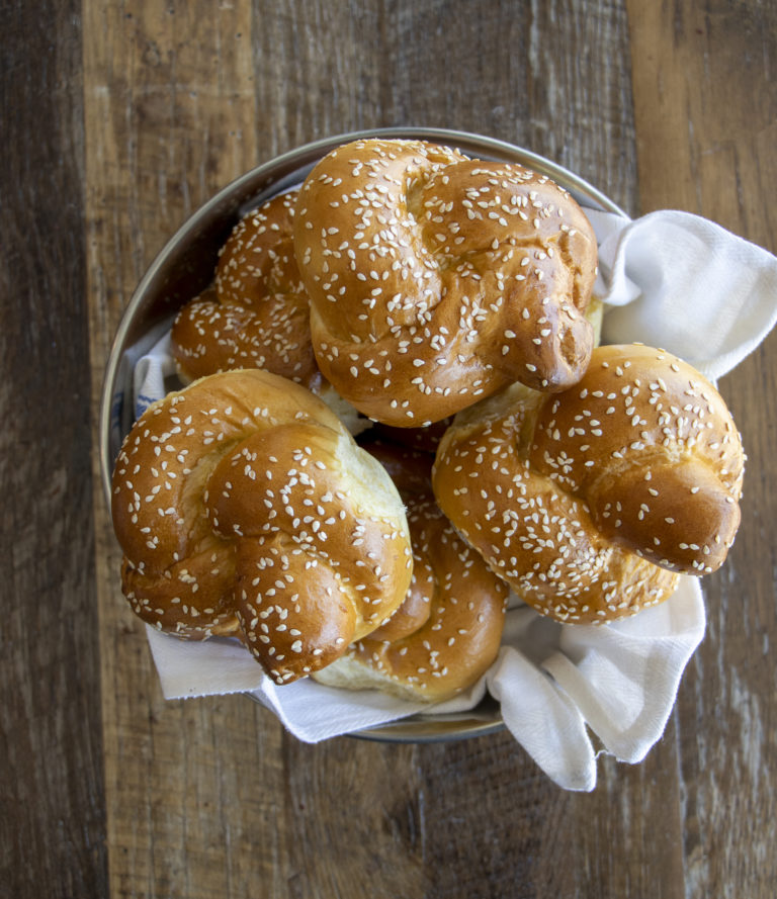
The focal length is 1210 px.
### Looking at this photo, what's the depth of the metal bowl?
47.2 centimetres

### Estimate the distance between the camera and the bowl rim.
45.0 centimetres

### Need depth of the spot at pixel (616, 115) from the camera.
50.0 centimetres

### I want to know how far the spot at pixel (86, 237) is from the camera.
50.2 centimetres

